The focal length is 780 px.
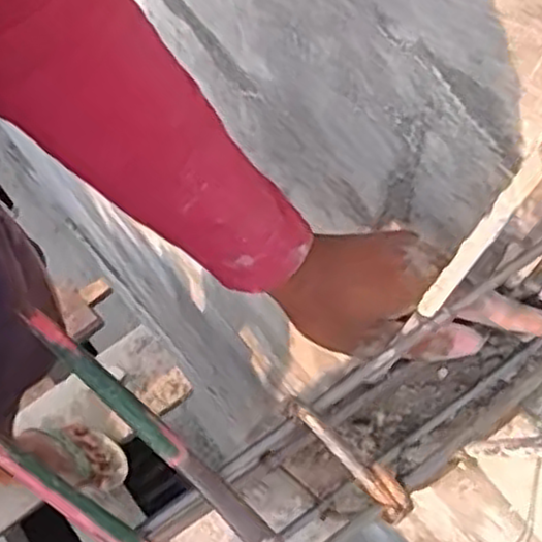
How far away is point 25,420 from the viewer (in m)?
1.298

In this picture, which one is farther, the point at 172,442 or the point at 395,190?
the point at 395,190

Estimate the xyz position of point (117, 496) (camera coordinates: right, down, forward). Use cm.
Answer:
(-26.7, 38.9, 131.4)

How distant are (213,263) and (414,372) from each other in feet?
0.462

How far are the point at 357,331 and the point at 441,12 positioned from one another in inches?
7.31

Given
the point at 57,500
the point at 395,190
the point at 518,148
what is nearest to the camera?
the point at 57,500

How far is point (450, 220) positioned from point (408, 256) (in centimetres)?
10.4

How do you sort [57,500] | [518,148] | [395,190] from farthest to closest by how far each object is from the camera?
[395,190] > [518,148] > [57,500]

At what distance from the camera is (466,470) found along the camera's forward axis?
34.10 inches

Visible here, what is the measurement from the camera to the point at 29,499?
1.353 metres

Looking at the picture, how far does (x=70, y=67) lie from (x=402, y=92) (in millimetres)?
229

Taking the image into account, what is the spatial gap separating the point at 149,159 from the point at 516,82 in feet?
0.660

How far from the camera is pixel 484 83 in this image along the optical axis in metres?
0.452

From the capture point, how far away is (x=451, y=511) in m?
1.017

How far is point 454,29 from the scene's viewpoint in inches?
17.65

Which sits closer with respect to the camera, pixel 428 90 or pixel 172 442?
pixel 172 442

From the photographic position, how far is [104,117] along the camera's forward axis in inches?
16.44

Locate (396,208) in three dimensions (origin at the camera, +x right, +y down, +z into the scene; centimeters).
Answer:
(9.7, -4.8, 63.1)

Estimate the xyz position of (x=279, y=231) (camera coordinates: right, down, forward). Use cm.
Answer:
(0.4, -2.3, 47.3)

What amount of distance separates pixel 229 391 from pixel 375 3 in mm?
1834

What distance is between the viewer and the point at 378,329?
477 mm

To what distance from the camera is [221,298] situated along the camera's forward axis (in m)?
1.487

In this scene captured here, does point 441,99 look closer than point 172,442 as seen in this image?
No
